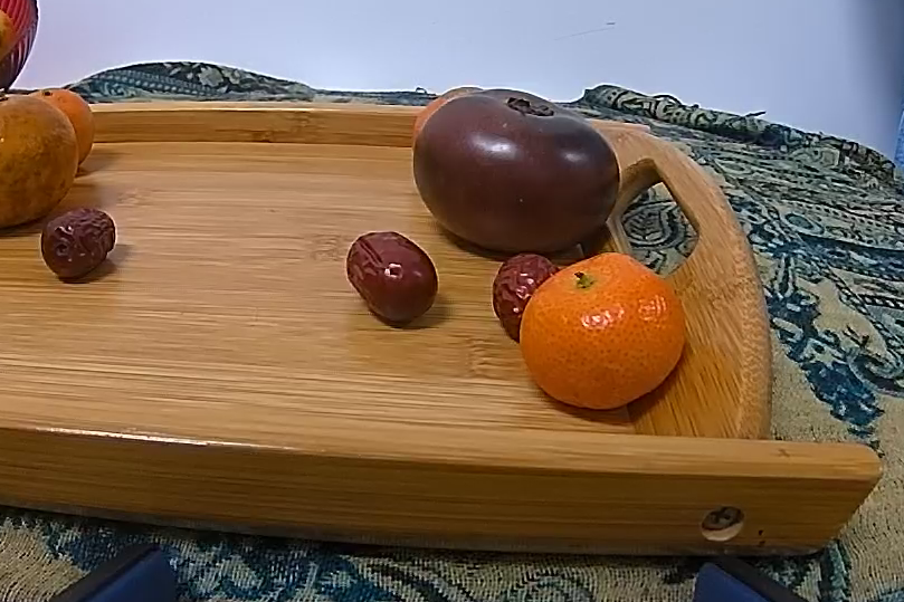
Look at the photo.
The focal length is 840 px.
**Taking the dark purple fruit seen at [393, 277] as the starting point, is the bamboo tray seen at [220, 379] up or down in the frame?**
down

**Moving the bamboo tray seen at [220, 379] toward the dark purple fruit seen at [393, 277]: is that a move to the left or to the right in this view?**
right

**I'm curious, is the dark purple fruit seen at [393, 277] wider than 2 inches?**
nope

